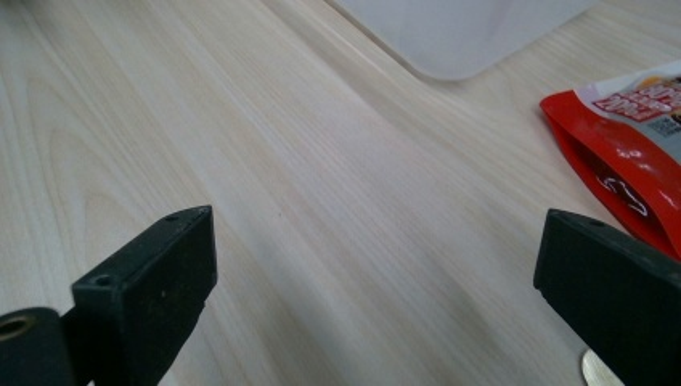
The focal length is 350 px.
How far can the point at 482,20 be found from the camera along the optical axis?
19.3 centimetres

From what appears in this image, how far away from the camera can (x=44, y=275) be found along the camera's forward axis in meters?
0.123

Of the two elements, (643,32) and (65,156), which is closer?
(65,156)

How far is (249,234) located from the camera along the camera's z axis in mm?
131

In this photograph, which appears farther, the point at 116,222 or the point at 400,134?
the point at 400,134

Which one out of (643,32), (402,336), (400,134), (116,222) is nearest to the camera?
(402,336)

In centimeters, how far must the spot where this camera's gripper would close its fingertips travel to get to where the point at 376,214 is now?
2.4

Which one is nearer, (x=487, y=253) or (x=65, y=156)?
(x=487, y=253)

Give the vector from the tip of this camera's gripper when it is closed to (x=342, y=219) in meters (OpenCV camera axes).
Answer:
(-0.008, 0.004, 0.022)

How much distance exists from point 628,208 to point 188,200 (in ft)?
0.563

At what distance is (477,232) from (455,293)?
26 mm

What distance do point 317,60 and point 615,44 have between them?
0.530 feet

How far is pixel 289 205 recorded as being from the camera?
13.7 centimetres

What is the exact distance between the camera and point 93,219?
13.4 cm

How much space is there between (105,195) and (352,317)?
10.9cm

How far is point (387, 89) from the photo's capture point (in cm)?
16.8

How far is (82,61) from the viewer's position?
0.590 ft

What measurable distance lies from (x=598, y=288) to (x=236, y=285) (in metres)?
0.103

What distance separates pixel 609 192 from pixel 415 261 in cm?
8.5

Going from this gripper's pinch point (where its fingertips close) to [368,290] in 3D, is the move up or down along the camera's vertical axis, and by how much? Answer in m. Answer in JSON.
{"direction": "down", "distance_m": 0.027}

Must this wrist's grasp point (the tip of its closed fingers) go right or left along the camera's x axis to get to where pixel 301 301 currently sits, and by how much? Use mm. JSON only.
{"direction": "left", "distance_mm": 22}

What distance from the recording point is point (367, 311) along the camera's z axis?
4.62 inches

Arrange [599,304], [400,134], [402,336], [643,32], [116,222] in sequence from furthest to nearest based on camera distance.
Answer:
[643,32] → [400,134] → [116,222] → [402,336] → [599,304]

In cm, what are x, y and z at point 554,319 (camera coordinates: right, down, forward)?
(7.2, 4.2, 11.6)

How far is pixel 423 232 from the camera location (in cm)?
13.2

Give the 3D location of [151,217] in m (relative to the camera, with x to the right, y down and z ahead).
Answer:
(-0.073, 0.010, 0.134)

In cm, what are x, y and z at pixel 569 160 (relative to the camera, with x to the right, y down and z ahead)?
(9.7, -1.4, 14.8)
